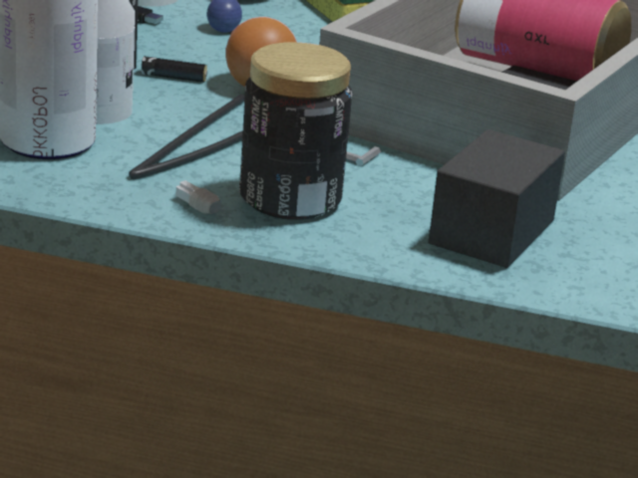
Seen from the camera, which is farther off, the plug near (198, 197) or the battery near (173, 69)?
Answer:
The battery
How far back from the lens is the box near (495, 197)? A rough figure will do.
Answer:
100 centimeters
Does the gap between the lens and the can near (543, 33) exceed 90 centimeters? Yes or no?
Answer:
Yes
